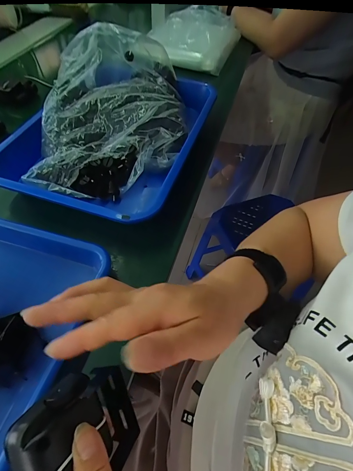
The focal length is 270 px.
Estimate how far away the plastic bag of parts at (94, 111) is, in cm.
44.0
